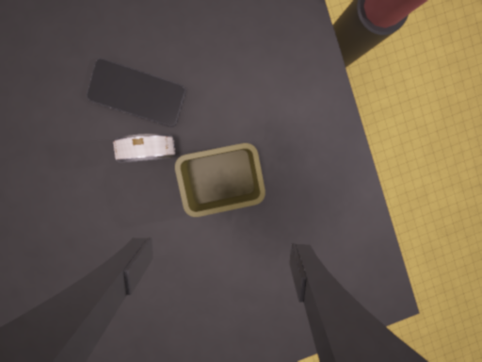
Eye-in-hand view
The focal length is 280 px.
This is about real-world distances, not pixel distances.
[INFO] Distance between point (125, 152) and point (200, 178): 129 mm
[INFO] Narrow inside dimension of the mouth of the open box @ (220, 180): 75 mm
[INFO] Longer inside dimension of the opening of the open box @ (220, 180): 104 mm
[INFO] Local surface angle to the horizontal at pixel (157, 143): 39 deg
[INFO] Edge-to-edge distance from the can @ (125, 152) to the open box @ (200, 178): 12 mm
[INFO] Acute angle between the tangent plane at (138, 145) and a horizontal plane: 4 deg
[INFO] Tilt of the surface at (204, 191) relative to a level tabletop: 0 deg
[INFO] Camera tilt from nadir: 6 deg
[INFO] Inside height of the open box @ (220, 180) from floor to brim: 74 mm
